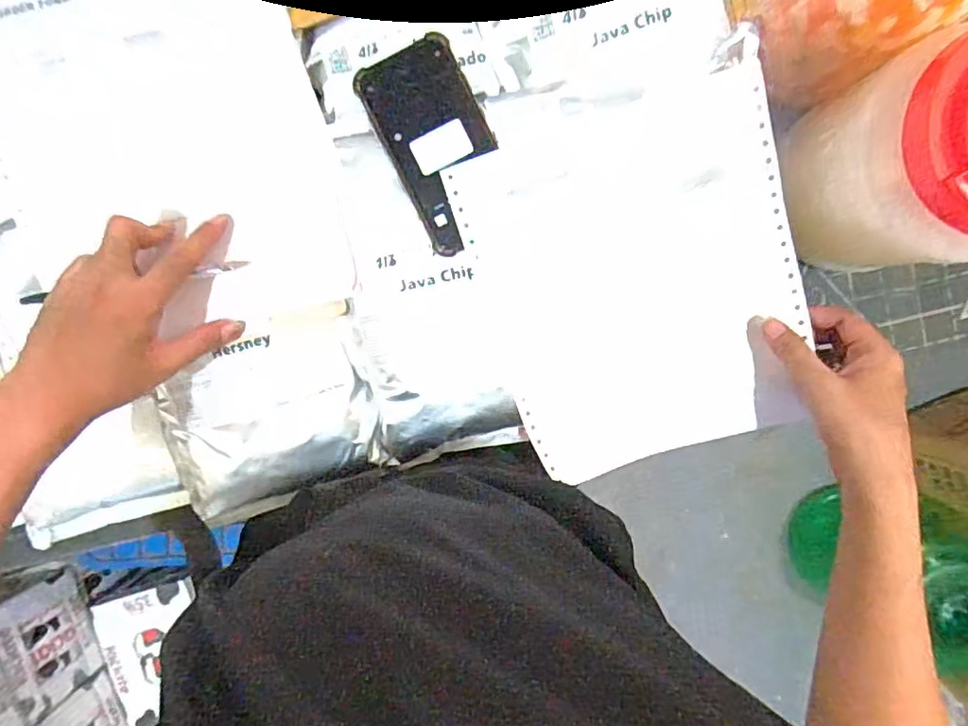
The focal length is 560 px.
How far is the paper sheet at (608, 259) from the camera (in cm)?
44.6
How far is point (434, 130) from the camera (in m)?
0.428
